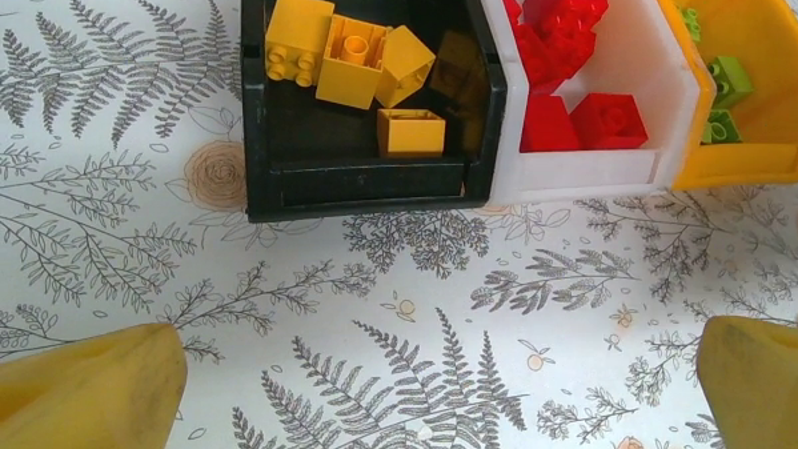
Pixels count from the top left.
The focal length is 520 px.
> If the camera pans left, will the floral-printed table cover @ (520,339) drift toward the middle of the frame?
No
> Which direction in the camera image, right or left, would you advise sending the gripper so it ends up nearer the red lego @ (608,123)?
Right
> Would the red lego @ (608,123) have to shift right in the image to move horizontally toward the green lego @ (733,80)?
Yes
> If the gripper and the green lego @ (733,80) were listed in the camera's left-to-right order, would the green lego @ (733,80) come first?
No
